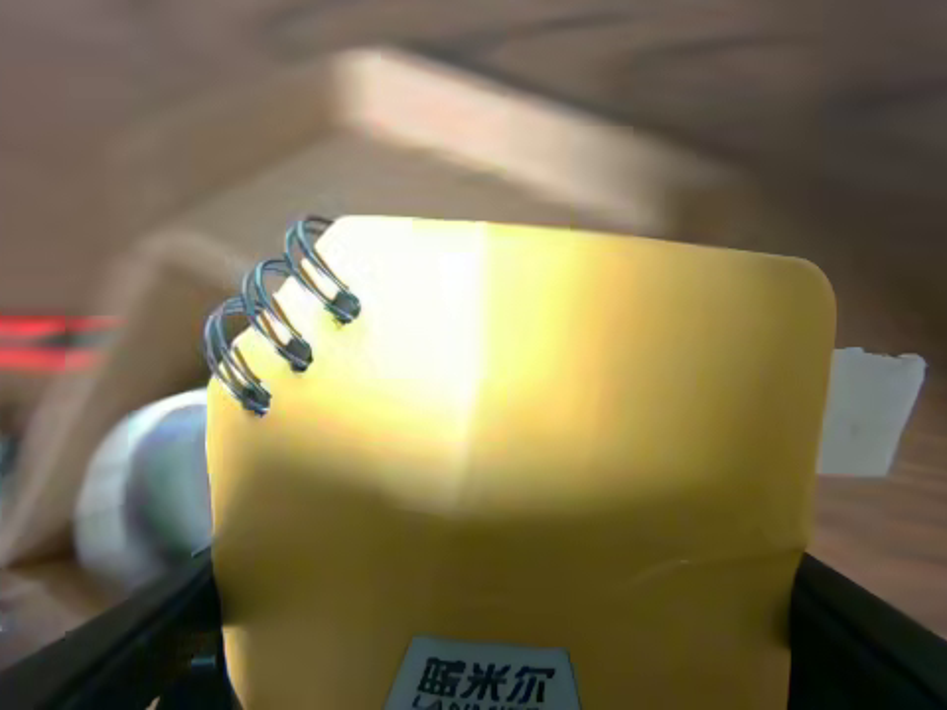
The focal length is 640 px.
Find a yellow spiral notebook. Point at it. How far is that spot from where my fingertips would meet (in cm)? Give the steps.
Where the fingertips would meet: at (500, 587), depth ≈ 9.5 cm
Yellow spiral notebook: at (517, 474), depth ≈ 7.7 cm
Forward = object depth - fingertip depth = 7.7 - 9.5 = -1.8 cm
Right of the fingertips ≈ 0.2 cm
Down from the fingertips ≈ -2.0 cm
Distance = √(forward² + right² + down²) = √((-1.8)² + 0.2² + (-2.0)²) = 2.7 cm
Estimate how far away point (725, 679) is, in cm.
8.2
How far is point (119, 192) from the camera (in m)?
0.362
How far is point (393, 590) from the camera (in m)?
0.079
